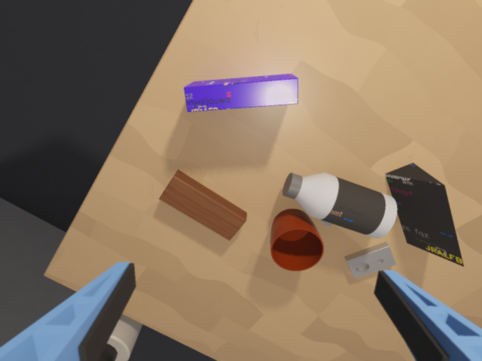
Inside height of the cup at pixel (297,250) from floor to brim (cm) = 6
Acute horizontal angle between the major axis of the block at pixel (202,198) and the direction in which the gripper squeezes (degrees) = 33
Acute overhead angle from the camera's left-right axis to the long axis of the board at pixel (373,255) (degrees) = 27
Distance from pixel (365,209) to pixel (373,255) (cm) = 12
